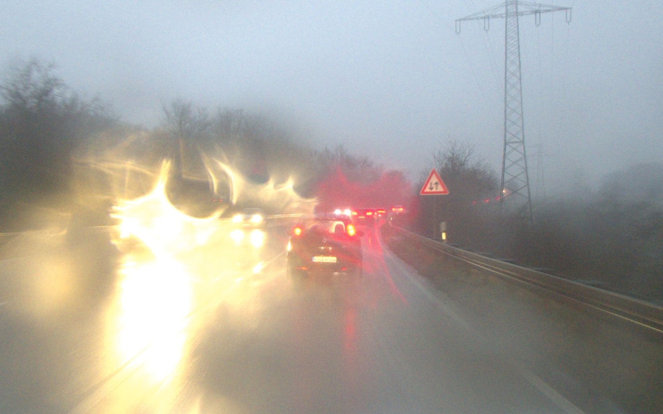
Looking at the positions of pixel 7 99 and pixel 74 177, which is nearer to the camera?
pixel 7 99

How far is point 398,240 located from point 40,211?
13.4m

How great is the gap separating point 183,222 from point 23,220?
563 cm

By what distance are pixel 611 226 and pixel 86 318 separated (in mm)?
11972

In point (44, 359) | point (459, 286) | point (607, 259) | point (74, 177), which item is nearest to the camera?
point (44, 359)

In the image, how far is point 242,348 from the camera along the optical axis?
719 centimetres

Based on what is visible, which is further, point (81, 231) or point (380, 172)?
point (81, 231)

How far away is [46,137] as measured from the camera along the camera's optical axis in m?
36.7

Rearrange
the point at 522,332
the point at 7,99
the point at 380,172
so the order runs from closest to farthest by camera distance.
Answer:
the point at 522,332 < the point at 380,172 < the point at 7,99

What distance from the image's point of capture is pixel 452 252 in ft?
59.4

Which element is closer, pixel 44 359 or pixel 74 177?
pixel 44 359

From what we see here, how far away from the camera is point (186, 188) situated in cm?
5478

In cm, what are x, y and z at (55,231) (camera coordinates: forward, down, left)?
(2559, 89, 1037)

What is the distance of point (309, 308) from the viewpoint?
13614 millimetres

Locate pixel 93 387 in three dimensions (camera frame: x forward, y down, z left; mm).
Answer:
(5805, 1465, 2033)

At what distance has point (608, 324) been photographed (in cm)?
828

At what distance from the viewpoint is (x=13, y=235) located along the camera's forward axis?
71.9 feet

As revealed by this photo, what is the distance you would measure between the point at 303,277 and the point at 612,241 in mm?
6575

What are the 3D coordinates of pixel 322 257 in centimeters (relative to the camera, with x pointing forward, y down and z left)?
(1375, 96, 18)

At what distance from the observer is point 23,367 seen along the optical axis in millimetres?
6538

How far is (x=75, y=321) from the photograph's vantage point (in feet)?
30.1

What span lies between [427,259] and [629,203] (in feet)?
16.9

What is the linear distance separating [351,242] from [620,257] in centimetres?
606
